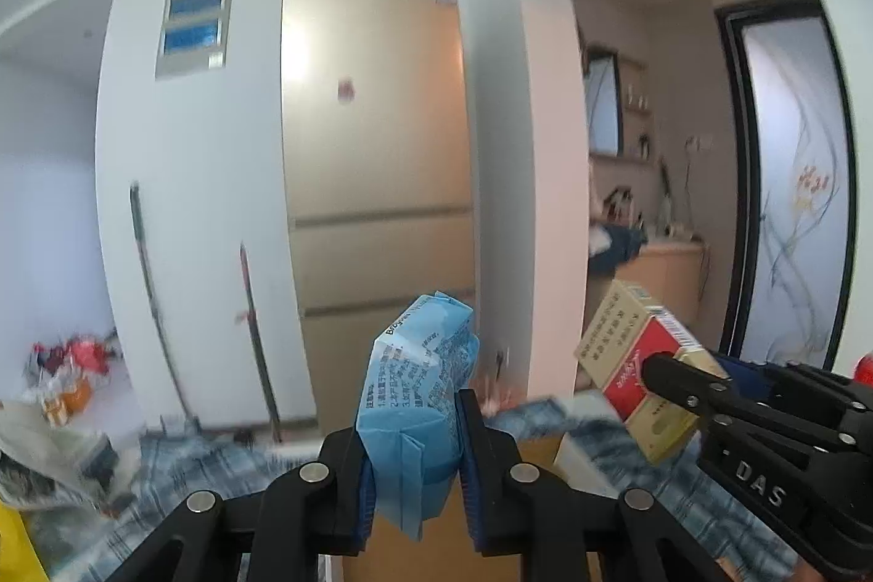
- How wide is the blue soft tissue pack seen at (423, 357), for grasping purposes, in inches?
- 1.0in.
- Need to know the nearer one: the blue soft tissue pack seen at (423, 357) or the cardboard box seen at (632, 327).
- The blue soft tissue pack.
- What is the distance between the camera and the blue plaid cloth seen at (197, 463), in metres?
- 0.333m.
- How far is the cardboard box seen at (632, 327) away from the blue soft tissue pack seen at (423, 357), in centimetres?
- 12.8cm.
